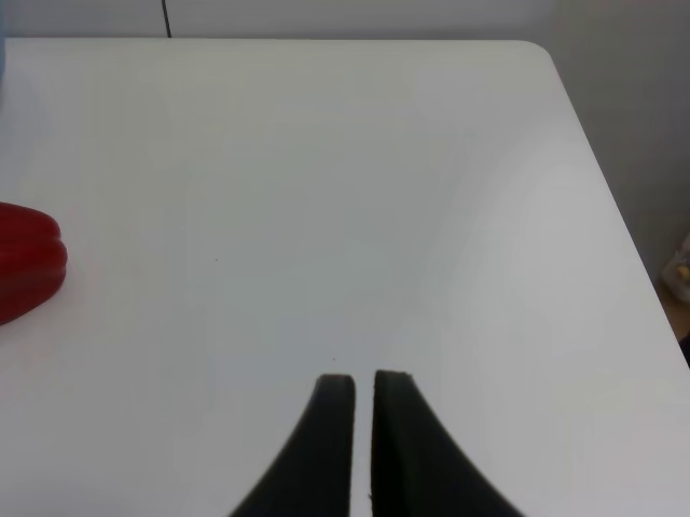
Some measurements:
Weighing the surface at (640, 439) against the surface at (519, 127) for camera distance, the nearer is the surface at (640, 439).
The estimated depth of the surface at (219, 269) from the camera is 19 in.
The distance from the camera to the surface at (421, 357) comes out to 17 in.
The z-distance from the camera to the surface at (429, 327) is 18 in.
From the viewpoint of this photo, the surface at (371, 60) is 26 in away.
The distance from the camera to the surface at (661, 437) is 16 in.
